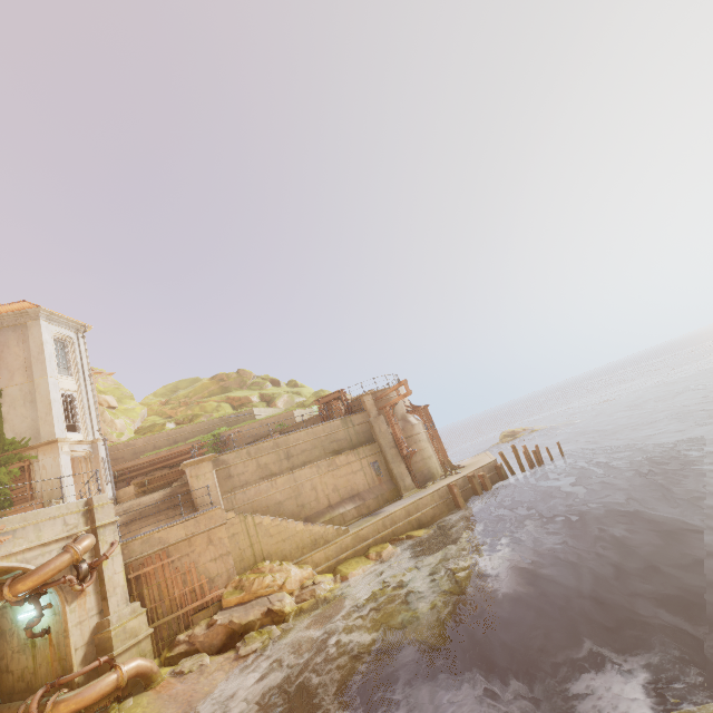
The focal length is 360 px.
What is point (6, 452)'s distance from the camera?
1919 cm

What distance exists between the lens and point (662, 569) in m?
9.77

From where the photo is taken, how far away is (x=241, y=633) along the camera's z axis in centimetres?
1290

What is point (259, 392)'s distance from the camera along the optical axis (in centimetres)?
3850

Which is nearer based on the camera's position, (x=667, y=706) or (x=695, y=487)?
(x=667, y=706)

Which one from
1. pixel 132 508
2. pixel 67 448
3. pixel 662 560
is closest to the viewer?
pixel 662 560

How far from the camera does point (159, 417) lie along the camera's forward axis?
3659 cm

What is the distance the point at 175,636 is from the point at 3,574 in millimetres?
5888

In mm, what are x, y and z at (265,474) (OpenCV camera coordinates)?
(-4990, 6460, 19594)

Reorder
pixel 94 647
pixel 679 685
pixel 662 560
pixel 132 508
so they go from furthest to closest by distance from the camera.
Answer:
pixel 132 508 > pixel 94 647 > pixel 662 560 > pixel 679 685

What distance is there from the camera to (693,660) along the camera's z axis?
6.77 meters

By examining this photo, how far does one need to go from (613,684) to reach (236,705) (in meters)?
9.53

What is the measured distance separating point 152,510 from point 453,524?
52.0ft

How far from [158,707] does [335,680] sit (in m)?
5.52

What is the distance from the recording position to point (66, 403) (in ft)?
78.6

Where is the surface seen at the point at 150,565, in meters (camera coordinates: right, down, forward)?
(-7.83, 7.96, 13.59)

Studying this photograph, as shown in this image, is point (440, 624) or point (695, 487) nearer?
point (440, 624)

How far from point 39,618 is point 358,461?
15024 mm

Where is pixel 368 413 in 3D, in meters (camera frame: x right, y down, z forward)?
(0.79, 3.88, 24.09)

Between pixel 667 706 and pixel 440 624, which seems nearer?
pixel 667 706

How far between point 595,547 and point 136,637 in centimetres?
1593

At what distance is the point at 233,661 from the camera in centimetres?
1193

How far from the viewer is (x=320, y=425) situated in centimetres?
2220
